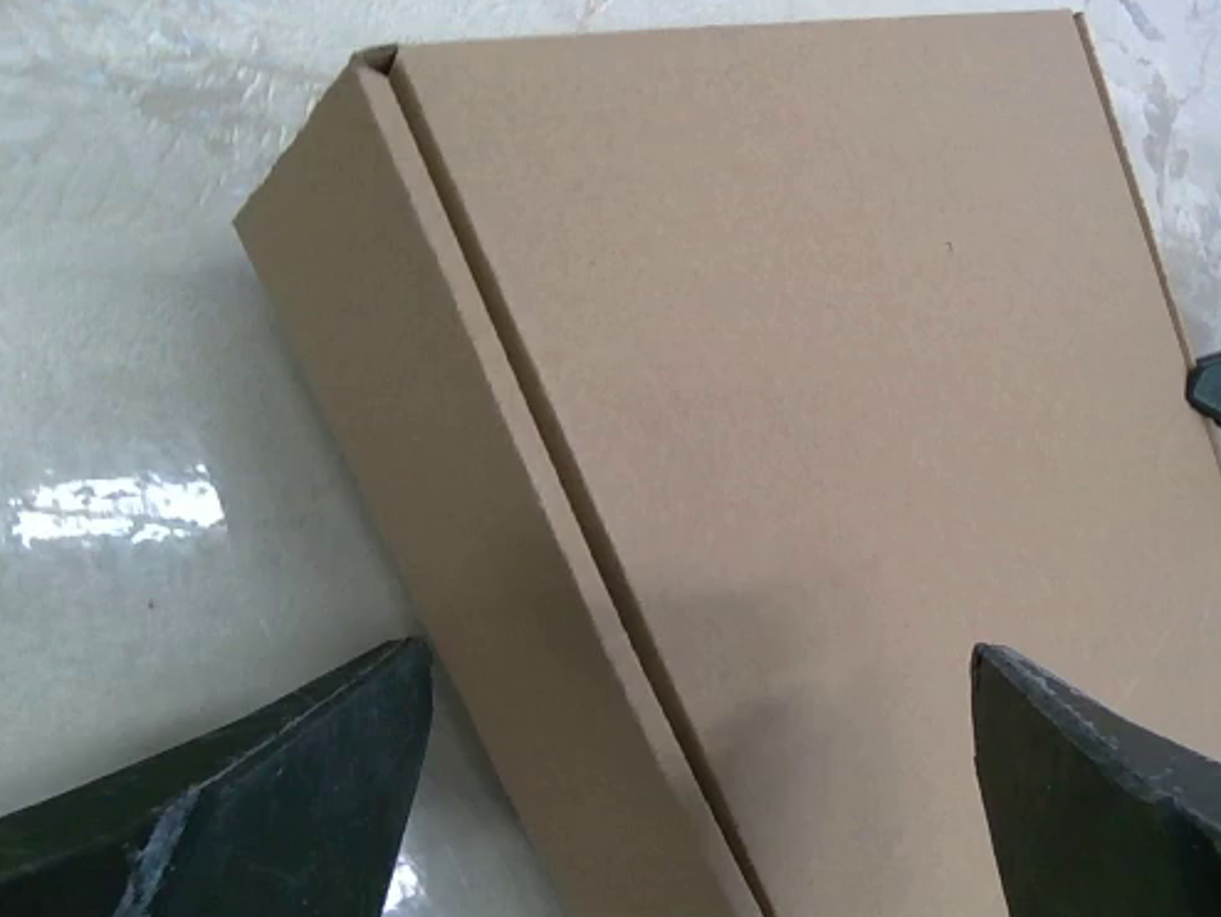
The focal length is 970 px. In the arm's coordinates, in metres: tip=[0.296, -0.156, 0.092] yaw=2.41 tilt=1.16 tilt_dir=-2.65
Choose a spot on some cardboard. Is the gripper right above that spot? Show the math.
Cardboard: pixel (742, 362)
Where the gripper would land: (670, 667)
Offset right in the image ≈ 0.016 m
Offset up in the image ≈ 0.054 m
Image right, in the arm's axes = (cos(yaw), sin(yaw)) = (cos(2.41), sin(2.41)) = (-0.744, 0.668)
Image up, in the arm's axes = (-sin(yaw), cos(yaw)) = (-0.668, -0.744)
Move = offset right × image right + offset up × image up = 0.016 × (-0.744, 0.668) + 0.054 × (-0.668, -0.744) = (-0.048, -0.029) m
Target = tip + move = (0.296, -0.156) + (-0.048, -0.029) = (0.248, -0.185) m
Length of the move = √((-0.048)² + (-0.029)²) = 0.056 m
Lined up (within 0.02 m)? 0.056 ≥ 0.02, so no
